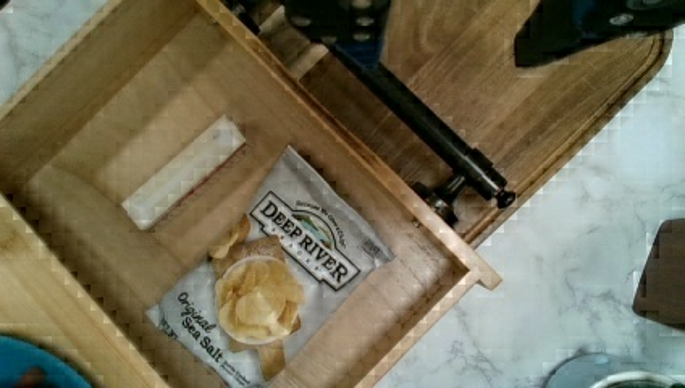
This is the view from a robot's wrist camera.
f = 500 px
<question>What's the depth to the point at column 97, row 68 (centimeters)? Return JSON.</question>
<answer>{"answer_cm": 42.6}</answer>
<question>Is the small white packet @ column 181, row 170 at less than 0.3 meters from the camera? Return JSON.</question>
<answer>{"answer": false}</answer>
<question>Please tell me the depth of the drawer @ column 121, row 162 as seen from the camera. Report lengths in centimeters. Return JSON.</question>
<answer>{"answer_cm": 46.1}</answer>
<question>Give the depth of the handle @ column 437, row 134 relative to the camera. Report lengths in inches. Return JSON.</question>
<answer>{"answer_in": 15.0}</answer>
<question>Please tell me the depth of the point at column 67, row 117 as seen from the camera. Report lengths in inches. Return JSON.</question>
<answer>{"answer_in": 17.3}</answer>
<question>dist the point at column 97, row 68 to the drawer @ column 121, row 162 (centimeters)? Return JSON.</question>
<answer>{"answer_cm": 8.5}</answer>
